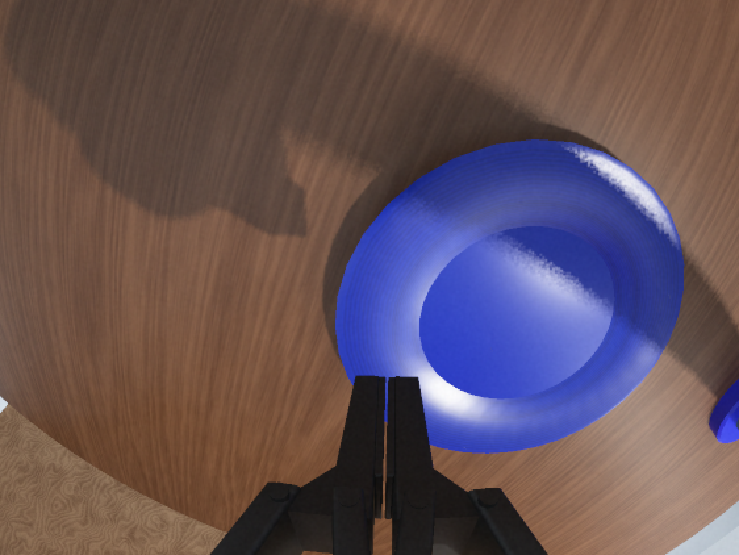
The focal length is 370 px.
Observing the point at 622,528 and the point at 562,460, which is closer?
the point at 562,460

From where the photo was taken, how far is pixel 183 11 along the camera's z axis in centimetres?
13.9

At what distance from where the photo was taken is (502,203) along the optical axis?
0.16 metres

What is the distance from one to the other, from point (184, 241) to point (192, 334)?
0.07 meters

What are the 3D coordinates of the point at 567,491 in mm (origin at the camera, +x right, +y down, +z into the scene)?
(185, 205, 280)

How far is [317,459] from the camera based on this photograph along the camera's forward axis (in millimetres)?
275

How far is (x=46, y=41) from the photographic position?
5.61 inches

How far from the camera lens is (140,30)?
0.14 meters

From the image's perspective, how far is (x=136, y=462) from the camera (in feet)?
1.08

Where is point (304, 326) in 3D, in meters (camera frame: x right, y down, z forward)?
(-0.038, 0.029, 0.215)

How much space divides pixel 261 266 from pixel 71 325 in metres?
0.20

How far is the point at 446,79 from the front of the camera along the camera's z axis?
147 millimetres

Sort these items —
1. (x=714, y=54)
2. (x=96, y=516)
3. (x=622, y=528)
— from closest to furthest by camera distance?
(x=714, y=54)
(x=622, y=528)
(x=96, y=516)

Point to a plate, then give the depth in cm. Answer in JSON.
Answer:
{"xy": [514, 292], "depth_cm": 18.7}

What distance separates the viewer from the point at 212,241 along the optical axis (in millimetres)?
195

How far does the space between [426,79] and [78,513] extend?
647 millimetres
